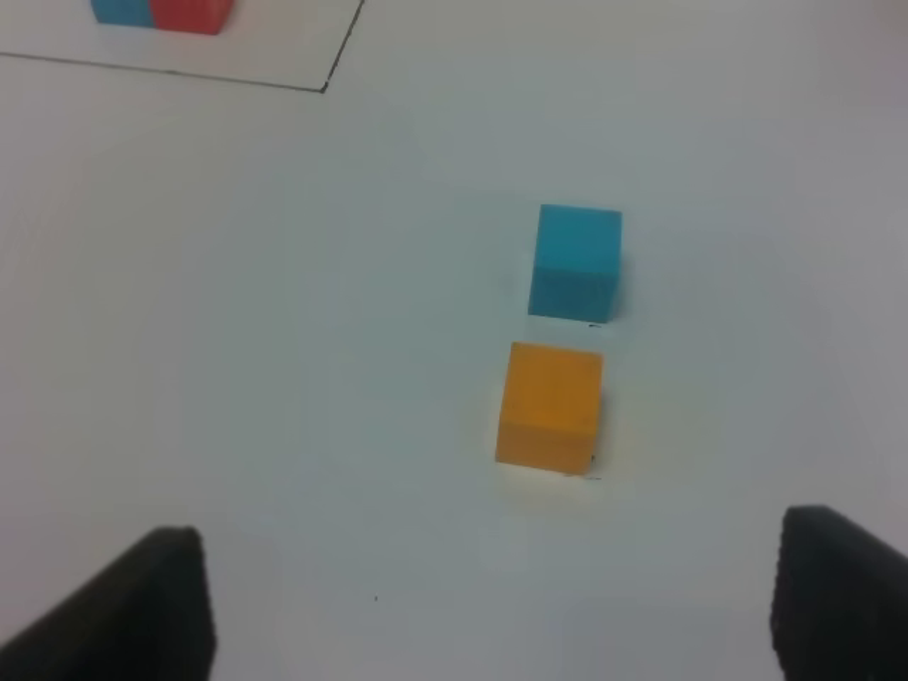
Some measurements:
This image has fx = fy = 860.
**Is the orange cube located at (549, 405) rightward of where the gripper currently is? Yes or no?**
yes

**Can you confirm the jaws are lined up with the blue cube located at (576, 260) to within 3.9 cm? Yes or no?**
no

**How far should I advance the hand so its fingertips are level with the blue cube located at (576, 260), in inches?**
~10.9 in

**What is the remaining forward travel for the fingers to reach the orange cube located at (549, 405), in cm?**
~21.3 cm

